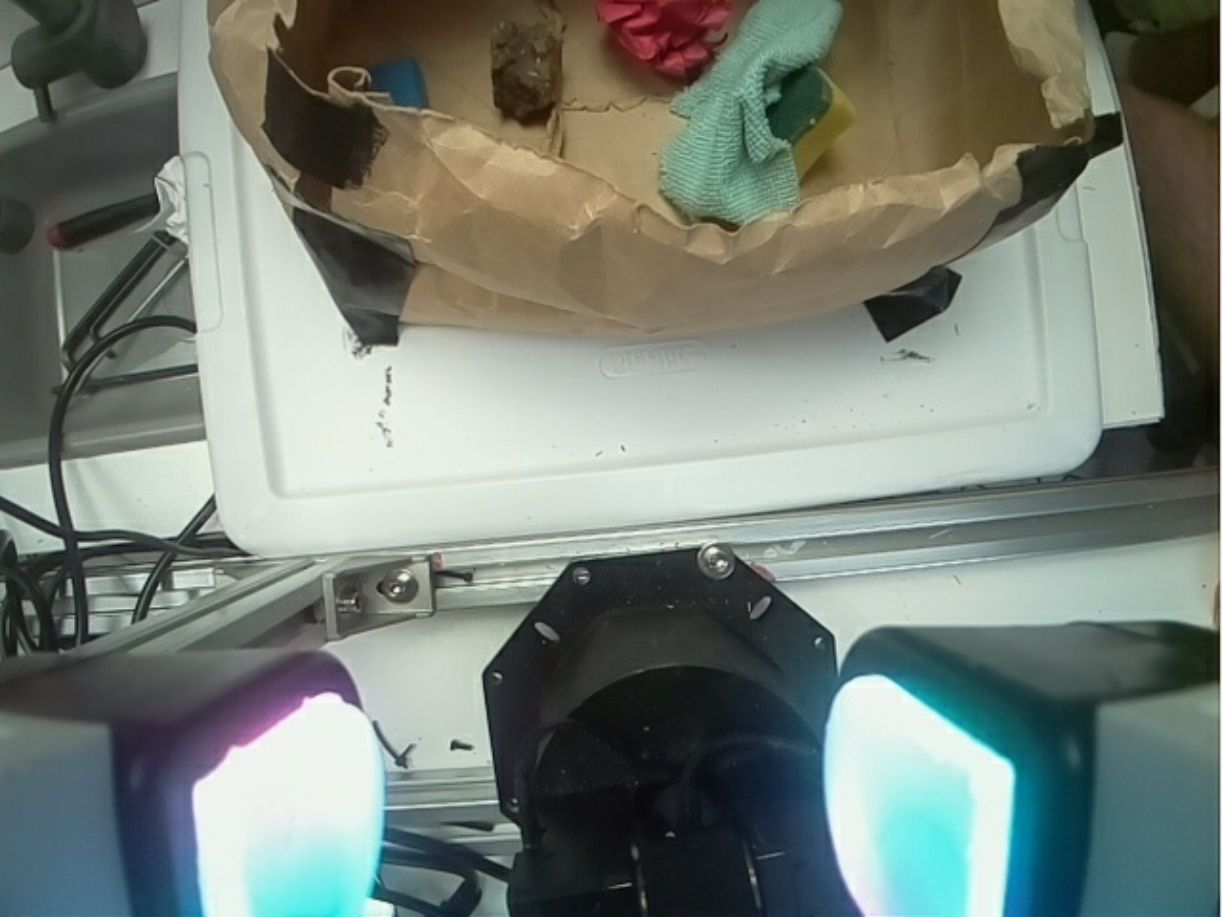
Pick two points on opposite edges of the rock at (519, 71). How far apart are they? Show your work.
Physical size: about 2.8 cm
Edge pixels: (491, 71), (560, 71)
Size in pixels = 560 - 491 = 69 px
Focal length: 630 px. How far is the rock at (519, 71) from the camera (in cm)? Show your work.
Depth = focal length * physical size / size in pixels = 630 * 2.8 / 69 = 25.6 cm
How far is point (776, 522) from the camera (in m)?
0.293
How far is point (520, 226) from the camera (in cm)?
16.4
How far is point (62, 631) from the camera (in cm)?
34.1
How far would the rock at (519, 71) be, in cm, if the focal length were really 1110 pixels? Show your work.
Depth = focal length * physical size / size in pixels = 1110 * 2.8 / 69 = 45.0 cm
